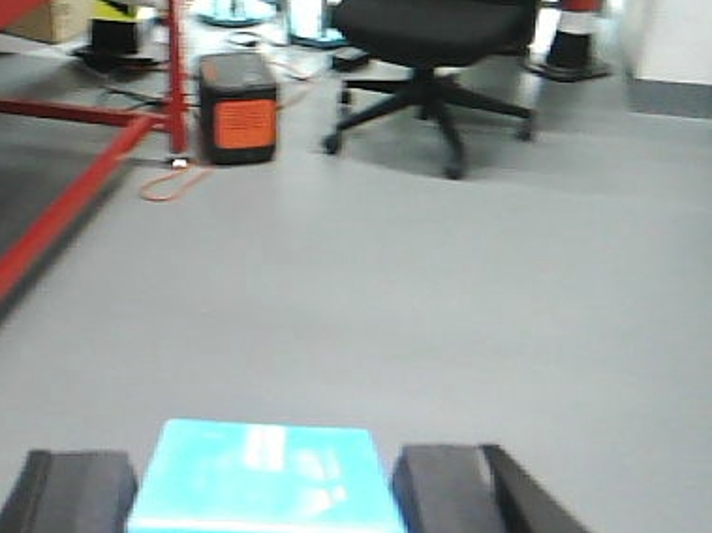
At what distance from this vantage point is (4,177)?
8.478 feet

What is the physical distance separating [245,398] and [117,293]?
48.4 cm

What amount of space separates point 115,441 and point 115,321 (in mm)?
389

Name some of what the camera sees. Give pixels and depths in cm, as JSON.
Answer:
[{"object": "blue block", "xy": [265, 530], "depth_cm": 9.5}]

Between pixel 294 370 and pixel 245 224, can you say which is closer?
pixel 294 370

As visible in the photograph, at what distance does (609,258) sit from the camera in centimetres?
237.2

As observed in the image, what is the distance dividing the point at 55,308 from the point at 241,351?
17.79 inches

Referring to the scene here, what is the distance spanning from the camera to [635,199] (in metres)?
2.657

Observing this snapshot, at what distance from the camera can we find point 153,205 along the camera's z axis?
2487 mm

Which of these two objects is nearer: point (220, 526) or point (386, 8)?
point (220, 526)

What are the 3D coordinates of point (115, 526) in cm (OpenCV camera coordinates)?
(-2.5, 2.7, 9.6)

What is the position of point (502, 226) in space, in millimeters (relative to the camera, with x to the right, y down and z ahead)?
(376, -105, 2483)

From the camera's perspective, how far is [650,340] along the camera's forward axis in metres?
2.088

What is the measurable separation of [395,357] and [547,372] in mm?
307

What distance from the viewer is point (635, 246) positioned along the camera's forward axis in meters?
2.434

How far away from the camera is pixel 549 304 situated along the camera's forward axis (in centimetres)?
217.6

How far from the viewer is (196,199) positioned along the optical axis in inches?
99.59
